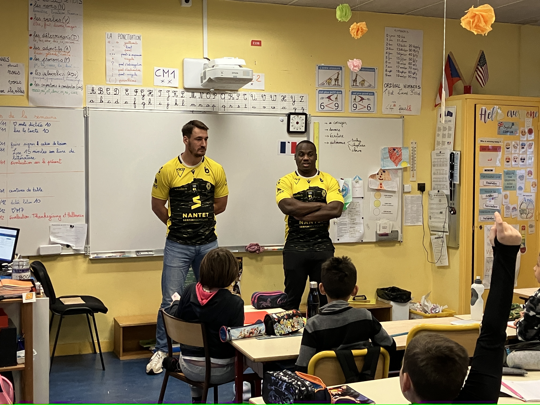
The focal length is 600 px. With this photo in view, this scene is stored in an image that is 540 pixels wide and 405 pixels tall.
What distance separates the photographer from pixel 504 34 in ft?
20.7

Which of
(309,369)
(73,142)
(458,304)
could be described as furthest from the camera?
(458,304)

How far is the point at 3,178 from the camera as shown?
4.72 metres

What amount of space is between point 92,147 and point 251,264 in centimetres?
174

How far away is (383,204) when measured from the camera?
5.89 m

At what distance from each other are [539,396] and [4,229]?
354 centimetres

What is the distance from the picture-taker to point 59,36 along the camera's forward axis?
483 centimetres

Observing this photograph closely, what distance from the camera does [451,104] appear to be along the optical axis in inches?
233

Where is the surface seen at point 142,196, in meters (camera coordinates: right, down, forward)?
(-1.08, -0.05, 5.09)

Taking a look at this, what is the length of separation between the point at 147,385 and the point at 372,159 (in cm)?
300

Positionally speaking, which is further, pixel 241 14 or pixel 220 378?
pixel 241 14

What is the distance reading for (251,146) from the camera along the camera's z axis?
17.8 ft

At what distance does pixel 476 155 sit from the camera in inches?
228

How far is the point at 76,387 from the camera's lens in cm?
413

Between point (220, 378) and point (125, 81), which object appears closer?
point (220, 378)

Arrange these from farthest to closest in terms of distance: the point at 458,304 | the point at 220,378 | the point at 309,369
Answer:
the point at 458,304 → the point at 220,378 → the point at 309,369

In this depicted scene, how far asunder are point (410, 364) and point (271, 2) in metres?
4.49

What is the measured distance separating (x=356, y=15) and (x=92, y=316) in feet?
11.9

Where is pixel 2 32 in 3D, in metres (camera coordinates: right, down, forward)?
(-2.09, -1.33, 4.70)

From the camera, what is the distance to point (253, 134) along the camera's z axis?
5.42 m

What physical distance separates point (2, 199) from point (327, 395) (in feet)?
12.1

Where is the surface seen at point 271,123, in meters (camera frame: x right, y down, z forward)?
(0.02, -0.72, 5.47)
